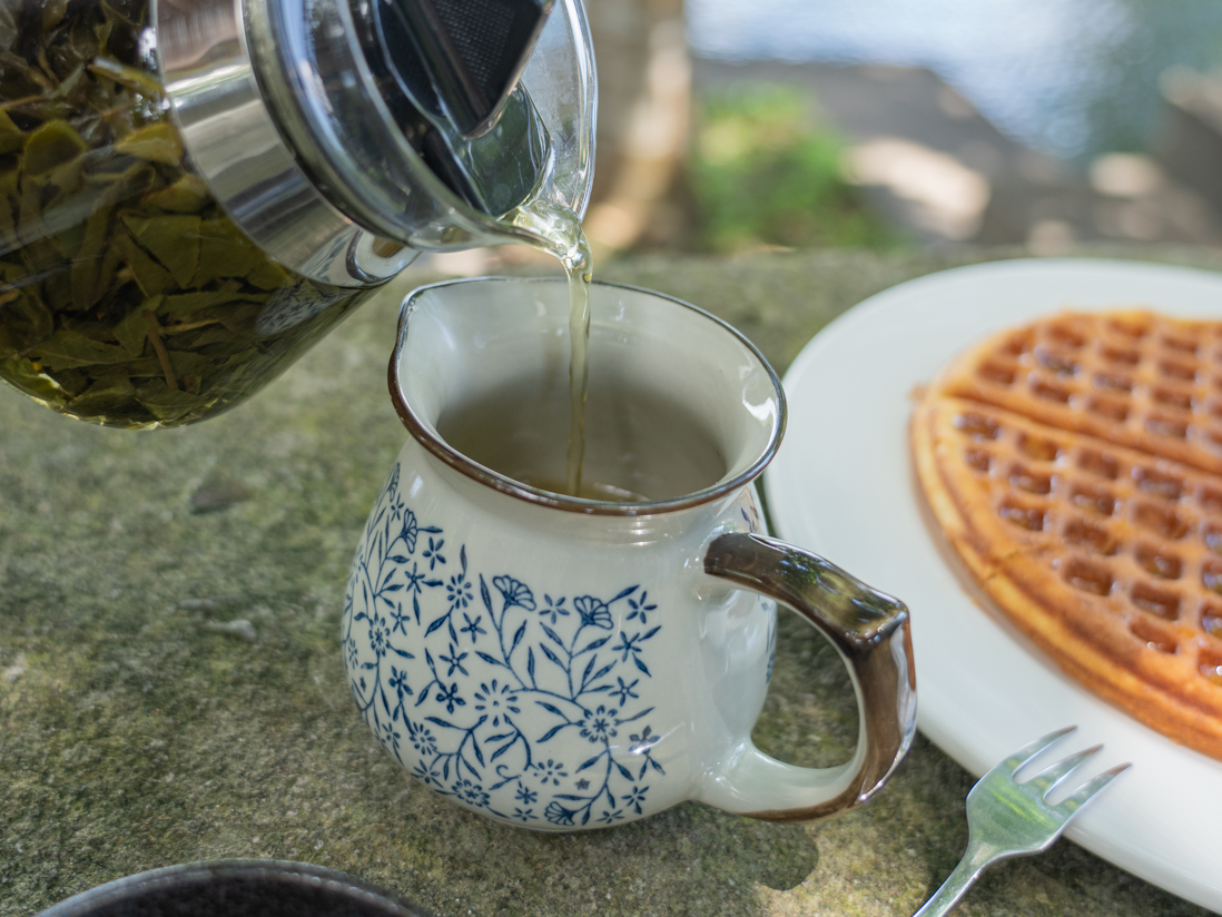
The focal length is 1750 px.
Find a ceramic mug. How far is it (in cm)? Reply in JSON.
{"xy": [584, 583], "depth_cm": 33.2}
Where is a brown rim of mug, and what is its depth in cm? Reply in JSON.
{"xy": [555, 498], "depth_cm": 32.5}
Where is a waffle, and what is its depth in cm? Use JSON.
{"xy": [1116, 569], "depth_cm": 45.7}
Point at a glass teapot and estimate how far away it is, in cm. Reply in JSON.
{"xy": [212, 94], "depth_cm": 30.5}
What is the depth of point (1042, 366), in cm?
54.8
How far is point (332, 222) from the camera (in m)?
0.32
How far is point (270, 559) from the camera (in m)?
0.45
